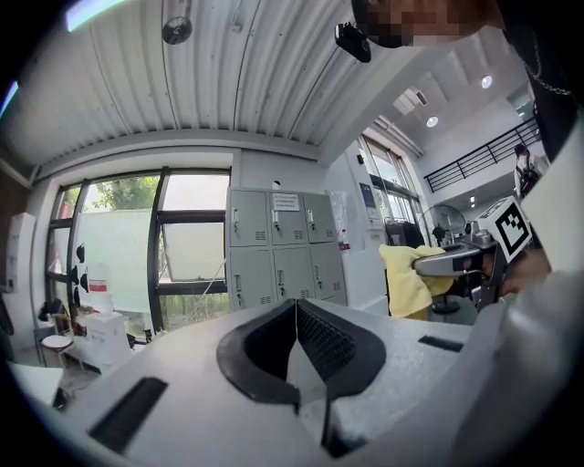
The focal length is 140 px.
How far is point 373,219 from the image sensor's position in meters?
2.12

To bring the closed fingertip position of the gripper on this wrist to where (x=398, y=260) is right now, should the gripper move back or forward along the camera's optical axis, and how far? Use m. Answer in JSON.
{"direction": "forward", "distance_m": 0.072}

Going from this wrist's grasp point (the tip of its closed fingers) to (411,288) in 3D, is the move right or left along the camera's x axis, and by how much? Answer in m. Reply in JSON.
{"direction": "right", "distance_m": 0.163}

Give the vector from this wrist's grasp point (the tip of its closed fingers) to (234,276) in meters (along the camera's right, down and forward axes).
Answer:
(-0.381, 0.231, 0.699)

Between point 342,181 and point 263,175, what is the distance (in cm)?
127.1

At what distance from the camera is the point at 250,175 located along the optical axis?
152.9 centimetres

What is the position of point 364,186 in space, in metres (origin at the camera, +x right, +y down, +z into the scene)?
(1.288, -0.823, 2.260)

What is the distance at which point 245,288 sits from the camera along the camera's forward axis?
32.56 inches

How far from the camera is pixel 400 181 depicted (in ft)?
12.56

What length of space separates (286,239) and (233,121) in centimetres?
160.0

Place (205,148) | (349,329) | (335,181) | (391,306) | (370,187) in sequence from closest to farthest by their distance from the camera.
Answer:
(349,329)
(391,306)
(205,148)
(335,181)
(370,187)

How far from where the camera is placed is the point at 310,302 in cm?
10.1

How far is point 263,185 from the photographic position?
1548 millimetres

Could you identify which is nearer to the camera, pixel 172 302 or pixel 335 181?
pixel 172 302

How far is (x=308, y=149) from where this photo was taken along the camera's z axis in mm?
1832

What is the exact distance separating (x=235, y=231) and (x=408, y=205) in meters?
4.88

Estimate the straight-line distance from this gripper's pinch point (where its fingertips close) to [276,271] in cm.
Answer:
86.0

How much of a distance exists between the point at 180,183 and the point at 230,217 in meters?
1.38

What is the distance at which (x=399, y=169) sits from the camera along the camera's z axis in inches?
163.52

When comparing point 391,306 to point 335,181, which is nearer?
point 391,306

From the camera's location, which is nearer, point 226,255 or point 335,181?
point 226,255

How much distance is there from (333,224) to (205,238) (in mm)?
1474

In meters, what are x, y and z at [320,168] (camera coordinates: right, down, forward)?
(0.423, -0.980, 1.981)

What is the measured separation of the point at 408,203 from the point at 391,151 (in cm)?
246.2

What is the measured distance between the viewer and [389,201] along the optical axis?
3.01 m

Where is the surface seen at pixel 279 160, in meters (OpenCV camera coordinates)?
(-0.182, -0.962, 1.736)

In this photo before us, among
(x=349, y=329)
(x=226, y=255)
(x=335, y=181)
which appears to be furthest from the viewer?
(x=335, y=181)
